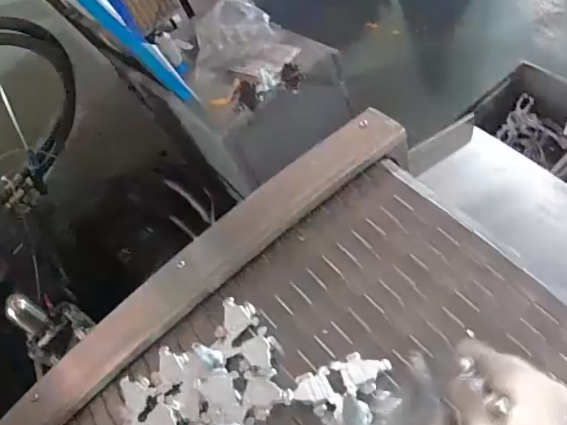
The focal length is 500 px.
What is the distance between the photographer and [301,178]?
0.880 metres

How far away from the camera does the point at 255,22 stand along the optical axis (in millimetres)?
1544

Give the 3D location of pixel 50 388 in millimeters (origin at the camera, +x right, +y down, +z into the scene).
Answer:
(-404, 277, 744)

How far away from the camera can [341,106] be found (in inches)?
56.95

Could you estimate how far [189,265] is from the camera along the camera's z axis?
0.827 m

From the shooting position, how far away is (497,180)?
1081 mm

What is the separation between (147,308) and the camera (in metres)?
0.792

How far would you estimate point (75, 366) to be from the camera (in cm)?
75.5

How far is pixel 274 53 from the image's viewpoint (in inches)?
56.38

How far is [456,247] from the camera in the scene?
2.465ft

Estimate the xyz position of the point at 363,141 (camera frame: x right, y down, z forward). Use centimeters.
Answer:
(14.2, -13.0, 89.1)
